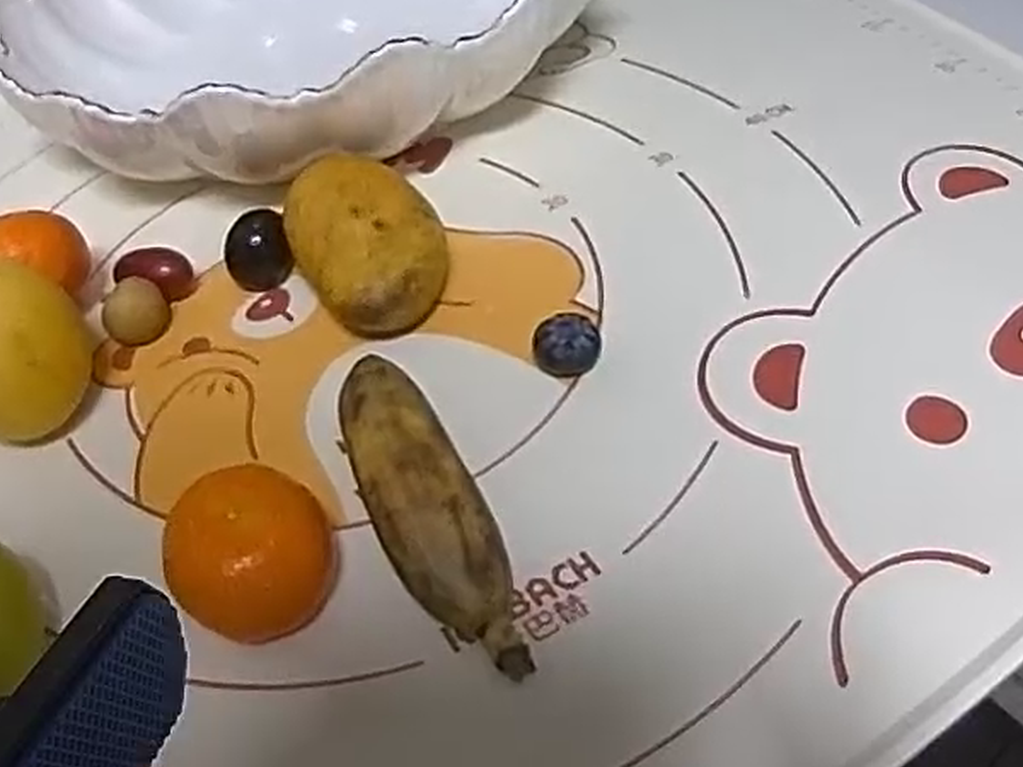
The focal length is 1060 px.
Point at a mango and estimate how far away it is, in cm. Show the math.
Location: (367, 242)
Edges: (311, 287), (425, 198)
Size in the image = √((425 - 311)² + (287 - 198)²) = 145 px
True size ≈ 4.8 cm
Distance = focal length · true size / size in the image = 1060 · 4.8 / 145 = 35.1 cm
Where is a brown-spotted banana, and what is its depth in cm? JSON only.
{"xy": [427, 490], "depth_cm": 26.2}
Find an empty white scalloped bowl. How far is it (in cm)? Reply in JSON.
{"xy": [295, 4], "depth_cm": 52.0}
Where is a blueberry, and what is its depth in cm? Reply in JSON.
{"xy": [568, 345], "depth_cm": 32.0}
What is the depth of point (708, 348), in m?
0.334
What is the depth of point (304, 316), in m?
0.349
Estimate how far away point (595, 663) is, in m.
0.249
